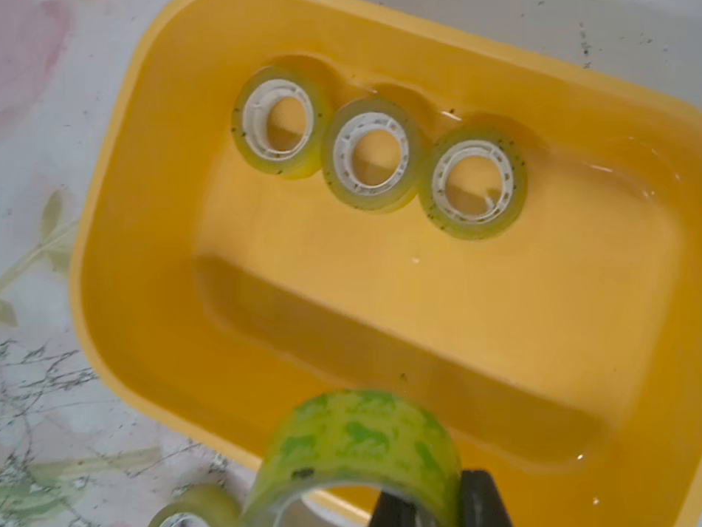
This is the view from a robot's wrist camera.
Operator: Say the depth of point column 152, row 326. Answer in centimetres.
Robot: ~24.2 centimetres.
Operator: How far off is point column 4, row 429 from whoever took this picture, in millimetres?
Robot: ~322 millimetres.
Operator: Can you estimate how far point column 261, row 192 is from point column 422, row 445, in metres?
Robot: ~0.194 metres.
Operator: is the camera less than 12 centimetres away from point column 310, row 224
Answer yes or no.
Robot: No.
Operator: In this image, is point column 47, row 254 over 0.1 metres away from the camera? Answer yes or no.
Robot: Yes.
